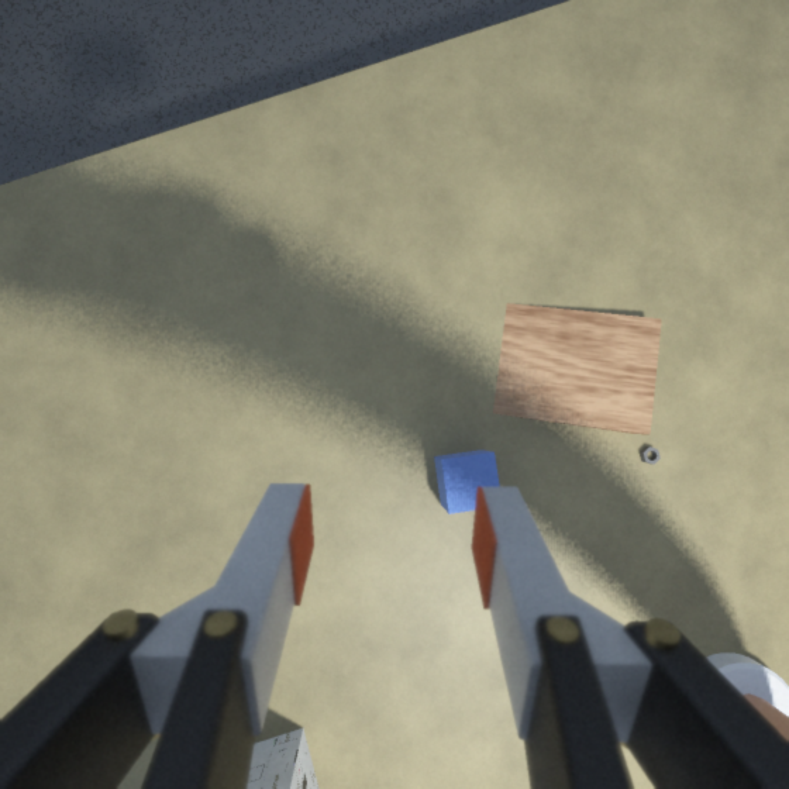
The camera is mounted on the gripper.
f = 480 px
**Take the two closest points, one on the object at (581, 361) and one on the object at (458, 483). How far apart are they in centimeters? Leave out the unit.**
3.1

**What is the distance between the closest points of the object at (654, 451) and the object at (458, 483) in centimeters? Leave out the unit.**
13.0

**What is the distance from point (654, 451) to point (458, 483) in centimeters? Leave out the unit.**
17.2

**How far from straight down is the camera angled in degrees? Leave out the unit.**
5

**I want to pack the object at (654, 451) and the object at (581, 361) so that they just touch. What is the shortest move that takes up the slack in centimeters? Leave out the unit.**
1.3

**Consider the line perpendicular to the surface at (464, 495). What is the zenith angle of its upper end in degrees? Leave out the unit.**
0

